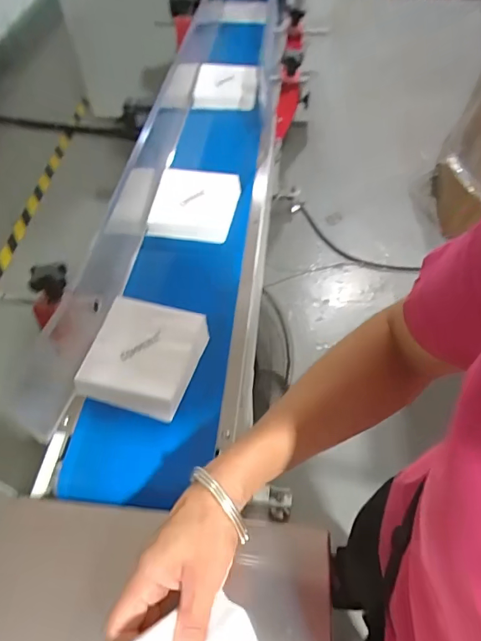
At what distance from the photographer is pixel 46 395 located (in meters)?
0.48

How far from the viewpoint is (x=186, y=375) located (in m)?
0.48

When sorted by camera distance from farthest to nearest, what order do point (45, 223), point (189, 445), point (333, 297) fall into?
point (45, 223) → point (333, 297) → point (189, 445)

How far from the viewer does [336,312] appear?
64.64 inches

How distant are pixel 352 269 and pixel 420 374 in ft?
4.71

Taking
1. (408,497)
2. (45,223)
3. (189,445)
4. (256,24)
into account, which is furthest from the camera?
(45,223)

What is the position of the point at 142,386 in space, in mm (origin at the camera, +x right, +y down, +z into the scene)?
(-107, 72, 476)

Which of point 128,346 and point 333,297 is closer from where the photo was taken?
point 128,346

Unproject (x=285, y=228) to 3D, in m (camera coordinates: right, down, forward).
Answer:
(0.193, -0.392, 1.871)

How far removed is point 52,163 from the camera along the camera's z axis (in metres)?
2.07

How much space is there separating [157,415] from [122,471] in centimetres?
6.5

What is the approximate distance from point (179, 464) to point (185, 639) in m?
0.19

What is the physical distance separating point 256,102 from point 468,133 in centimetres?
107.2

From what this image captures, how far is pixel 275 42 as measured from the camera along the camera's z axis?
948 mm

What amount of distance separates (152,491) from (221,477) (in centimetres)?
14.0

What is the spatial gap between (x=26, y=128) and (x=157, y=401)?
245.9 cm

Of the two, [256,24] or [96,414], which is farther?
[256,24]

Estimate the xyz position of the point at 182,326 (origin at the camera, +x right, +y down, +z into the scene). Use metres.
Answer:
(-0.069, 0.008, 0.519)

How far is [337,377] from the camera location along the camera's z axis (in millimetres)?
382

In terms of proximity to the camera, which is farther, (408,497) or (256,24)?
(256,24)

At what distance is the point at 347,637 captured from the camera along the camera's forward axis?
1.06 metres

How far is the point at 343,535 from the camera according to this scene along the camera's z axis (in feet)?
3.93

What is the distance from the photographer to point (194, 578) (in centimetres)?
29.9
